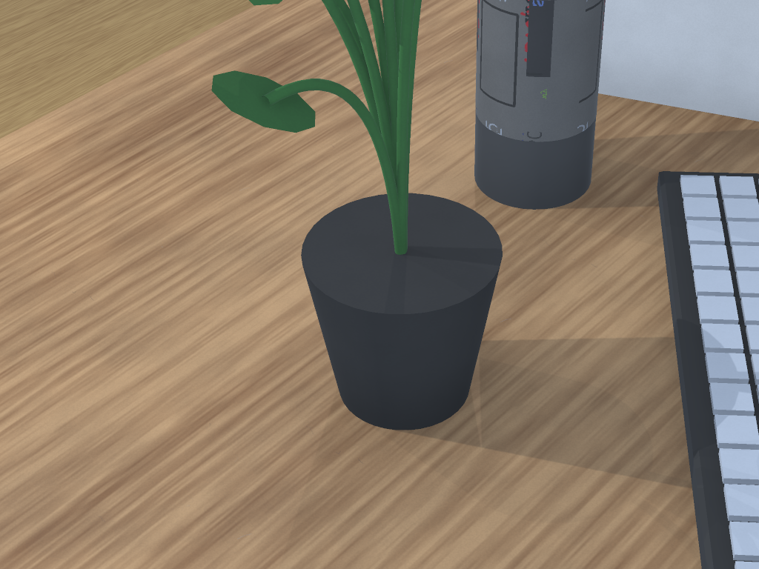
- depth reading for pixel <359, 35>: 20 in
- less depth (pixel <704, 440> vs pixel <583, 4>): Pixel <704, 440>
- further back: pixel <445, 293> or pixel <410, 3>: Pixel <445, 293>
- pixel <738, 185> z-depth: 27 in
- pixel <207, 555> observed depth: 21 in
